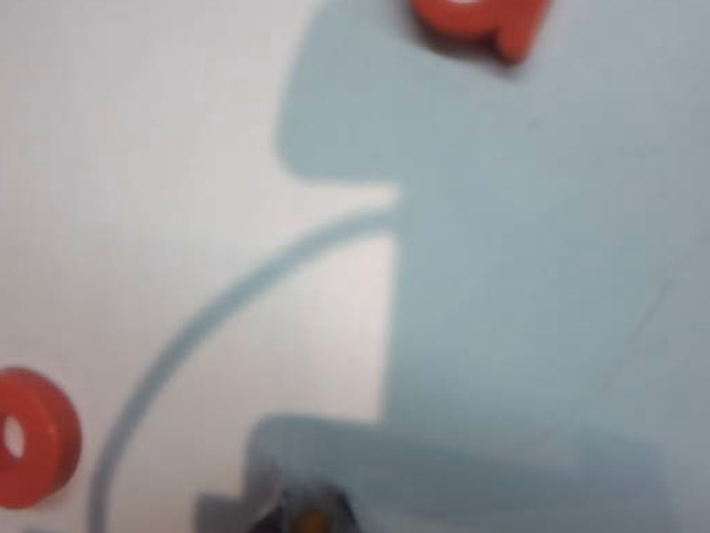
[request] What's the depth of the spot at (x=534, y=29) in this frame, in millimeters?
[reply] The depth is 83 mm.
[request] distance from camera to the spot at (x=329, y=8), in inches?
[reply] It's 3.7 in away.
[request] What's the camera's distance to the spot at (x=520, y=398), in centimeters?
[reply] The camera is 9.2 cm from the spot at (x=520, y=398).
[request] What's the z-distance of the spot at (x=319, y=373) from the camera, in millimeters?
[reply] Depth: 100 mm.
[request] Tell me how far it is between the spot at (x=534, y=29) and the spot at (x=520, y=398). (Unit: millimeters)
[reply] Around 52 mm.
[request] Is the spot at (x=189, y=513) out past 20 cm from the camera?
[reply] No
